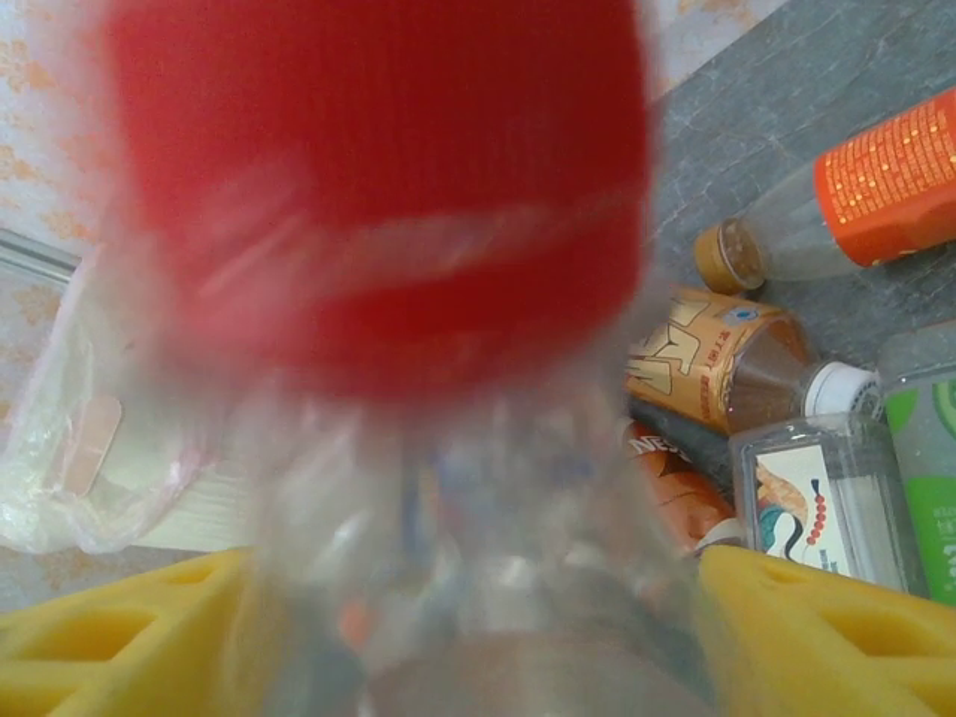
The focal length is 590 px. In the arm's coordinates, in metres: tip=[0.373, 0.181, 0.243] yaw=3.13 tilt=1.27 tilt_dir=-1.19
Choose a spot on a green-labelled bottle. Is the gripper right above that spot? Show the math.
Green-labelled bottle: at (934, 477)
Going straight down, the gripper lands: right of the image
Gap right in the image ~ 0.028 m (measured parallel to the ground, though from here the point appears left of the landing spot)
Gap up in the image ~ 0.052 m
Image right, in the arm's axes = (cos(yaw), sin(yaw)) = (cos(3.13), sin(3.13)) = (-1.000, 0.012)
Image up, in the arm's axes = (-sin(yaw), cos(yaw)) = (-0.012, -1.000)
Move = gap right * image right + gap up * image up = 0.028 * (-1.000, 0.012) + 0.052 * (-0.012, -1.000) = (-0.029, -0.052) m
Target = tip + move = (0.373, 0.181) + (-0.029, -0.052) = (0.344, 0.129) m
Length of the move = sqrt((-0.029)**2 + (-0.052)**2) = 0.060 m
Lined up (within 0.02 m)? 0.060 >= 0.02, so no
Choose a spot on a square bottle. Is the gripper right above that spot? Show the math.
Square bottle: at (814, 499)
Going straight down, the gripper lands: right of the image
Gap right in the image ~ -0.008 m
Gap up in the image ~ 0.055 m
Image right, in the arm's axes = (cos(yaw), sin(yaw)) = (cos(3.13), sin(3.13)) = (-1.000, 0.012)
Image up, in the arm's axes = (-sin(yaw), cos(yaw)) = (-0.012, -1.000)
Move = gap right * image right + gap up * image up = -0.008 * (-1.000, 0.012) + 0.055 * (-0.012, -1.000) = (0.007, -0.055) m
Target = tip + move = (0.373, 0.181) + (0.007, -0.055) = (0.380, 0.126) m
Length of the move = sqrt(0.007**2 + (-0.055)**2) = 0.055 m
Lined up (within 0.02 m)? 0.055 >= 0.02, so no
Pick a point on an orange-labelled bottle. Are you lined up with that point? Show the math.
Orange-labelled bottle: at (895, 179)
Going straight down, the gripper lands: right of the image
Gap right in the image ~ 0.063 m (measured parallel to the ground, though from here the point appears left of the landing spot)
Gap up in the image ~ 0.166 m
Image right, in the arm's axes = (cos(yaw), sin(yaw)) = (cos(3.13), sin(3.13)) = (-1.000, 0.012)
Image up, in the arm's axes = (-sin(yaw), cos(yaw)) = (-0.012, -1.000)
Move = gap right * image right + gap up * image up = 0.063 * (-1.000, 0.012) + 0.166 * (-0.012, -1.000) = (-0.065, -0.165) m
Target = tip + move = (0.373, 0.181) + (-0.065, -0.165) = (0.308, 0.016) m
Length of the move = sqrt((-0.065)**2 + (-0.165)**2) = 0.177 m
Lined up (within 0.02 m)? 0.177 >= 0.02, so no
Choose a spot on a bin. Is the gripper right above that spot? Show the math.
Bin: at (90, 448)
Going straight down, the gripper lands: right of the image
Gap right in the image ~ -0.402 m
Gap up in the image ~ 0.164 m
Image right, in the arm's axes = (cos(yaw), sin(yaw)) = (cos(3.13), sin(3.13)) = (-1.000, 0.012)
Image up, in the arm's axes = (-sin(yaw), cos(yaw)) = (-0.012, -1.000)
Move = gap right * image right + gap up * image up = -0.402 * (-1.000, 0.012) + 0.164 * (-0.012, -1.000) = (0.400, -0.169) m
Target = tip + move = (0.373, 0.181) + (0.400, -0.169) = (0.773, 0.012) m
Length of the move = sqrt(0.400**2 + (-0.169)**2) = 0.434 m
Lined up (within 0.02 m)? 0.434 >= 0.02, so no
